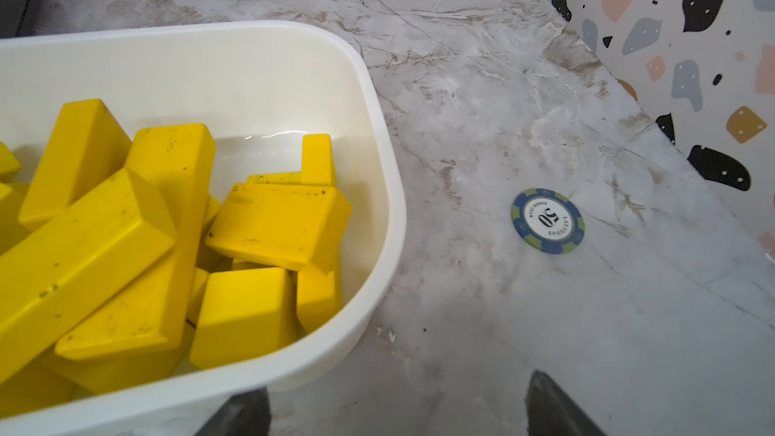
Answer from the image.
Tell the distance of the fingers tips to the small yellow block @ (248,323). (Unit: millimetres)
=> 61
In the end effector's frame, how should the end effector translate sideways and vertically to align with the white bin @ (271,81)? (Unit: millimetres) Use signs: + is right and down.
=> [-72, -59]
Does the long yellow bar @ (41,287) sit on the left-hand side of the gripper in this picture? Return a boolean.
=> True
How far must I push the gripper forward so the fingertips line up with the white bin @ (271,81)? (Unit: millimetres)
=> 130
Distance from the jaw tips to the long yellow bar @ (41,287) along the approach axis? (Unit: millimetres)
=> 10
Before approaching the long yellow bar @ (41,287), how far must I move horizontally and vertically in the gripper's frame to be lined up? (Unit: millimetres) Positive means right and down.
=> [-100, -26]
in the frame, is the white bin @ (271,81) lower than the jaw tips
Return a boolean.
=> False
